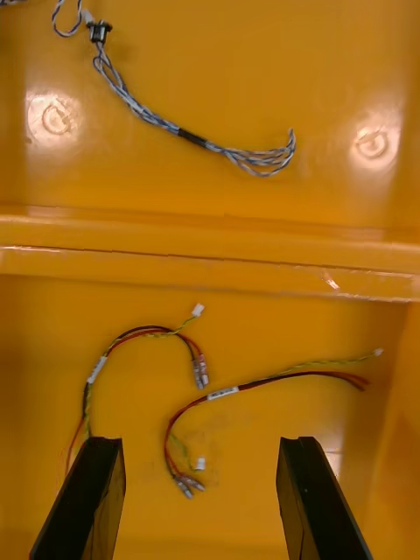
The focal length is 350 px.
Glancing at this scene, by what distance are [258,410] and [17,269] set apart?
0.635ft

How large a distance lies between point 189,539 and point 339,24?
394mm

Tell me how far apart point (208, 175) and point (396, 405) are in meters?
0.219

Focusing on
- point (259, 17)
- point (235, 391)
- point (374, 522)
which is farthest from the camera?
point (374, 522)

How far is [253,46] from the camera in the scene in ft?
0.702

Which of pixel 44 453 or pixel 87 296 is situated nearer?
pixel 87 296

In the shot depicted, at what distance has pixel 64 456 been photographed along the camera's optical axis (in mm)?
270

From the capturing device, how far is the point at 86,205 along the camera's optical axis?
23.3cm

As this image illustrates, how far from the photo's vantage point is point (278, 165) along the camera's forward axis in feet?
0.741

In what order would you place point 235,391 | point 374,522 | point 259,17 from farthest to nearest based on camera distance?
1. point 374,522
2. point 235,391
3. point 259,17

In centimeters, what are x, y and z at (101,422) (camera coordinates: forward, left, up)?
(26.4, 7.7, -10.9)

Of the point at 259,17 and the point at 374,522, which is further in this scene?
the point at 374,522

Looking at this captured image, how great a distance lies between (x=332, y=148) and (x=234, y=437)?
0.222 meters

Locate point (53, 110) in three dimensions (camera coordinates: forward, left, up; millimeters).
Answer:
(221, 96, 109)

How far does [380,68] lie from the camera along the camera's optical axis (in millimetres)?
217

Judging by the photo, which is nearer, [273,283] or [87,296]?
[273,283]

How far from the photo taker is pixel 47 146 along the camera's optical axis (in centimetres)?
22.6

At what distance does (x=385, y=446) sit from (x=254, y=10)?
322 mm

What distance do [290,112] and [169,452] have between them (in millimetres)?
261

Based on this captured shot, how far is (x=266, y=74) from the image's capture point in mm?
217

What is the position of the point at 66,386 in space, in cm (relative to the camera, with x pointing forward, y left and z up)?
(25.8, 10.2, -8.0)

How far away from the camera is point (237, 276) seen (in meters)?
0.178

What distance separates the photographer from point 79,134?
224mm
